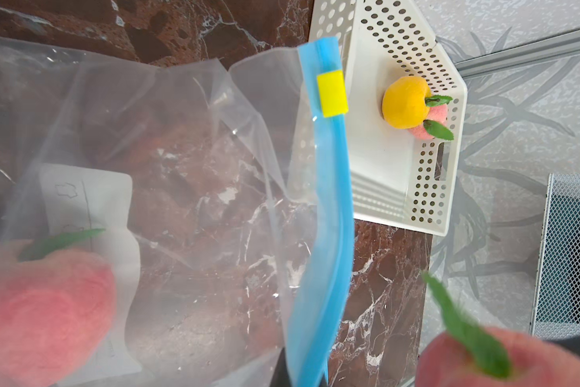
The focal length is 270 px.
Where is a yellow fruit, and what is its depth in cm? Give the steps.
Pixel: (405, 110)
Edge pixels: (383, 98), (426, 105)
Apparent size = sqrt((426 - 383)**2 + (105 - 98)**2) = 44 px
Real size ~ 6.4 cm
Distance from the camera = focal length * real size / apparent size = 270 * 6.4 / 44 = 39.3 cm
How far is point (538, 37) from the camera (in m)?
0.581
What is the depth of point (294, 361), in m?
0.078
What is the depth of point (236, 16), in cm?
25.8
